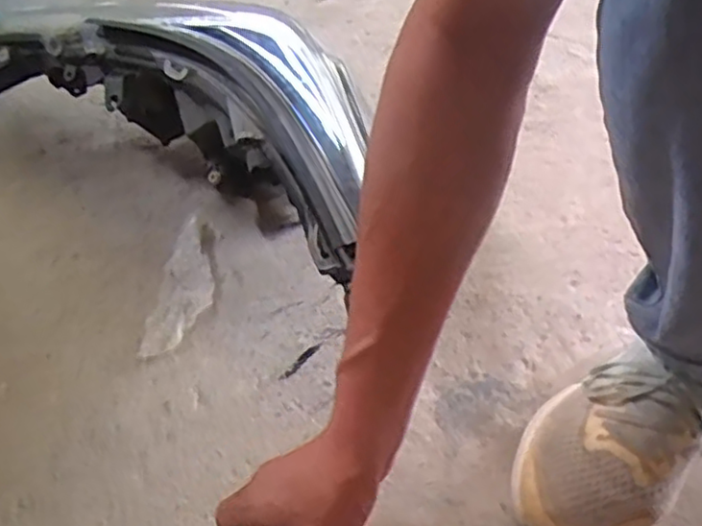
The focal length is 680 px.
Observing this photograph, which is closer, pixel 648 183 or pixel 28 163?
pixel 648 183

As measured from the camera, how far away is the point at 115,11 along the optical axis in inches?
32.56

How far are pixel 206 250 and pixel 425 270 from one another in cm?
40.8

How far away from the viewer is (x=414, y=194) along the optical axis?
392 mm

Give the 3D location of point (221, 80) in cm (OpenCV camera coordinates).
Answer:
(-13.5, -19.0, 70.9)

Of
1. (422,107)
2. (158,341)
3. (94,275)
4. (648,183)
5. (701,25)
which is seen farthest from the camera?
(94,275)

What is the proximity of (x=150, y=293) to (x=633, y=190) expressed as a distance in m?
0.541

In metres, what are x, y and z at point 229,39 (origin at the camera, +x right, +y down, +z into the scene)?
(-0.133, -0.245, 0.750)

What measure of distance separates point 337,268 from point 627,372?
0.249 meters

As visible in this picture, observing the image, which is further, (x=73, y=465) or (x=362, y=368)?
(x=73, y=465)

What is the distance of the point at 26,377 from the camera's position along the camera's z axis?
2.163 ft

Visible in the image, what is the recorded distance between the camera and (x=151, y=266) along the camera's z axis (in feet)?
2.534

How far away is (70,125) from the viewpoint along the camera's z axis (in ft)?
3.080

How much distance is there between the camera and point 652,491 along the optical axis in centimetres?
48.3

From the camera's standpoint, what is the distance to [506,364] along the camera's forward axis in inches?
24.96

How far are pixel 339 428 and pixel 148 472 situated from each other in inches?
9.09

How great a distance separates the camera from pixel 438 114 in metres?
0.375

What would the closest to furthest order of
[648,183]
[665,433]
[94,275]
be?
[648,183], [665,433], [94,275]

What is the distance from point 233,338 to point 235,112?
0.223m

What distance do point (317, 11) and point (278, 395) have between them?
81.3 cm

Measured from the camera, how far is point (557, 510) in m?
0.482

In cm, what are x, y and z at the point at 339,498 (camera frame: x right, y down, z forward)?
(-0.7, 14.3, 41.4)

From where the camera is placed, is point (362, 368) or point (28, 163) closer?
point (362, 368)
